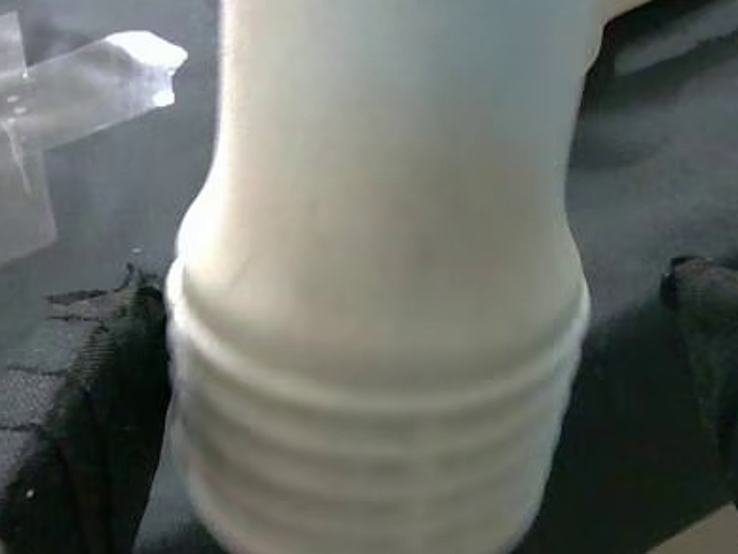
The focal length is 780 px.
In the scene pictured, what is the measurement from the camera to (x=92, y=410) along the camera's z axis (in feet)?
0.23

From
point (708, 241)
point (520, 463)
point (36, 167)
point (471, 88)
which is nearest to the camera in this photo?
point (471, 88)

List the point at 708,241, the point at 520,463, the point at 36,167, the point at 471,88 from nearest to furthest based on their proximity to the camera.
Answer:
the point at 471,88
the point at 520,463
the point at 708,241
the point at 36,167

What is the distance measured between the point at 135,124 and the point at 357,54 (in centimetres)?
19.4

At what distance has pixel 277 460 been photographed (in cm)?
8.1

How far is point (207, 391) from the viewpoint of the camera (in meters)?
0.08

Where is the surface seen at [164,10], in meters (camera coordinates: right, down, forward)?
(-0.077, -0.101, 0.287)

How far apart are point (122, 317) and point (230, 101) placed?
0.02 meters

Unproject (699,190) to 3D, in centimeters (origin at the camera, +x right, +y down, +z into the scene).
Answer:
(8.0, -2.1, 18.5)

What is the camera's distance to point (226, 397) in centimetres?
8.0

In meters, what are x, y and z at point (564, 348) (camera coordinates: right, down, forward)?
(0.022, 0.008, 0.085)

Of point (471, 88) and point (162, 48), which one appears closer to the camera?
point (471, 88)

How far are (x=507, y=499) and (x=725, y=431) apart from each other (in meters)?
0.03

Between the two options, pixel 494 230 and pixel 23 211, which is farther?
pixel 23 211

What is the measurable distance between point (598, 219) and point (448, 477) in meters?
0.12

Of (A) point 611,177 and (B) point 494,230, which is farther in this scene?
(A) point 611,177

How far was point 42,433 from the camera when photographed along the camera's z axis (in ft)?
0.21

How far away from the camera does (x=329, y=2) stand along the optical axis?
6.2 cm

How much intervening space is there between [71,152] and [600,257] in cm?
16.0

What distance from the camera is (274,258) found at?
2.85 inches

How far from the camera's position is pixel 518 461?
0.09 m

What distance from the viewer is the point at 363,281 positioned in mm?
70
